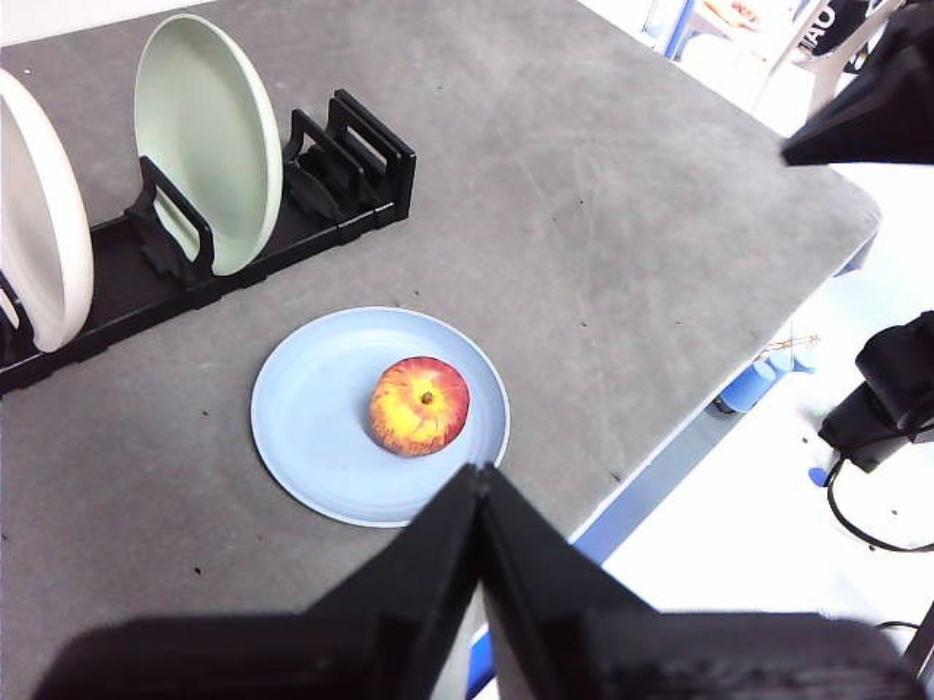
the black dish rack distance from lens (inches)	25.9
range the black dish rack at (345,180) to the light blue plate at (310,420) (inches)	10.4
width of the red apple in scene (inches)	3.0
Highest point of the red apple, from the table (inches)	2.0
